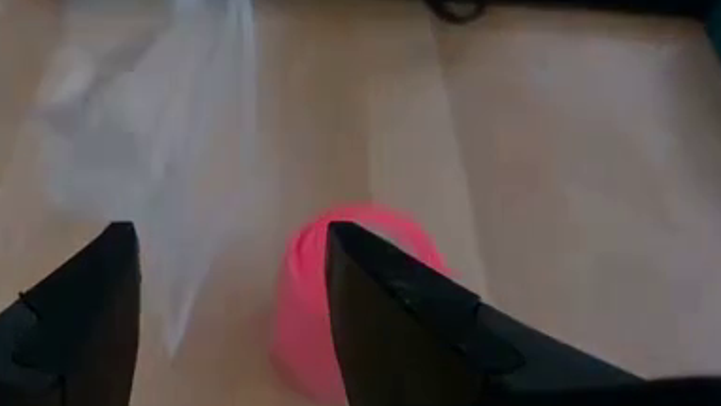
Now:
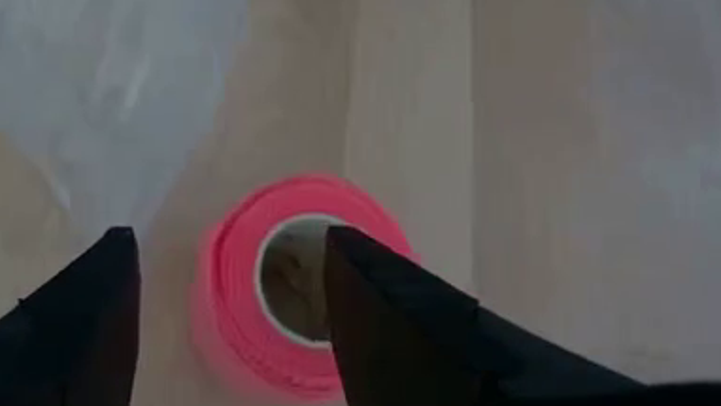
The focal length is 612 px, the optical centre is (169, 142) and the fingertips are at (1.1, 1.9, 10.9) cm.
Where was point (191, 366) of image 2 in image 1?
[273, 379]
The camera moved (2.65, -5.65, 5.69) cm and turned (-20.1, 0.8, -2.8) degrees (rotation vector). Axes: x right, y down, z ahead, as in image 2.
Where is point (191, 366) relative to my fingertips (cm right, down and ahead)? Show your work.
Same point in image 1: (273, 379)
Lens distortion: small
With the camera's turn undone = (273, 379) rotated by (20.1, -0.8, 2.8) degrees = (252, 157)
Shift in y = 157 − 366 = -209 px
Pixels from centre = 157 − 142 = 15 px
Depth = (focal length × move down − pixels from centre × move ahead) ÷ shift = (612 × (-5.65) − 15 × 5.69) ÷ (-209) = (-3457.8 − 85.35) ÷ (-209) = -3543.15 ÷ (-209) = 17.0 cm
Right of the camera = (x − centre x) × depth ÷ focal length = (191 − 169) × 17.0 ÷ 612 = 0.6 cm
Down from the camera = (y − centre y) × depth ÷ focal length = (366 − 142) × 17.0 ÷ 612 = 6.2 cm
Offset = (right, down, depth) − fingertips = (0.6, 6.2, 17.0) − (1.1, 1.9, 10.9) = (-0.5, 4.3, 6.1) cm
Is that point where the fingertips would close? no
